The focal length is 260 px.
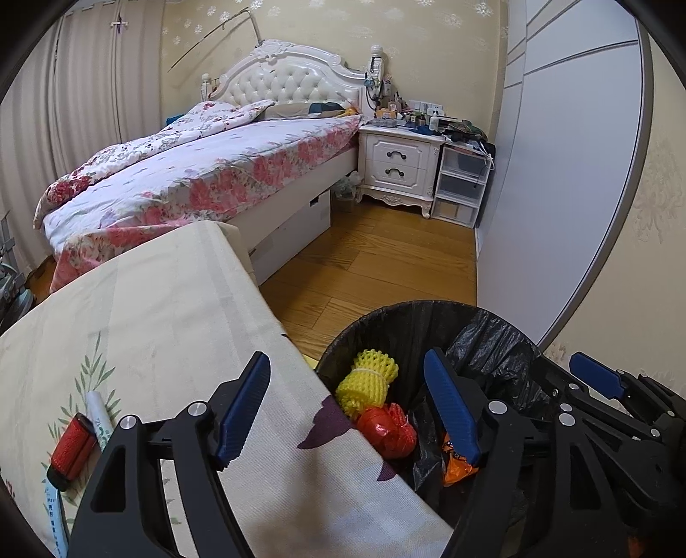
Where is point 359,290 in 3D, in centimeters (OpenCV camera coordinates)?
(5.5, 0.9, 115.9)

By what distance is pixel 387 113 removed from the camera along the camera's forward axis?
5.077 feet

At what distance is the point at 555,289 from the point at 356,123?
1.506 metres

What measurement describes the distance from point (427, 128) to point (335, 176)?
2.310ft

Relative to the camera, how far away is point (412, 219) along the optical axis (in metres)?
1.677

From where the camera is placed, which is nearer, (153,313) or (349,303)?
(153,313)

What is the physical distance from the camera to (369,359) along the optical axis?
28.0 cm

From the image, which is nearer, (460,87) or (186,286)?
(186,286)

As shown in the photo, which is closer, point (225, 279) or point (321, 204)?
point (225, 279)

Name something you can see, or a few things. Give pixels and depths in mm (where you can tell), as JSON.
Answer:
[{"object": "floral bed", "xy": [193, 172], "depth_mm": 597}, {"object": "white tube", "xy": [100, 419]}, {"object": "white nightstand", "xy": [399, 168], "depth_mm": 1539}, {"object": "cloth-covered bench", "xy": [163, 309], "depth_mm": 192}, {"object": "red roller", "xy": [73, 447]}]

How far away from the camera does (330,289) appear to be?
1152 mm

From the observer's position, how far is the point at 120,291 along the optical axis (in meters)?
0.206

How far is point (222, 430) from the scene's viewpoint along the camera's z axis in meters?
0.062

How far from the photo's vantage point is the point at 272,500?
0.322 ft

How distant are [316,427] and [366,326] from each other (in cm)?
16.8

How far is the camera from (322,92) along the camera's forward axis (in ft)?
5.377

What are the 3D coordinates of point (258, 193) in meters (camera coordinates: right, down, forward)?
(-0.315, -0.337, 0.862)

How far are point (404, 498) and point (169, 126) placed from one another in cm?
259.7
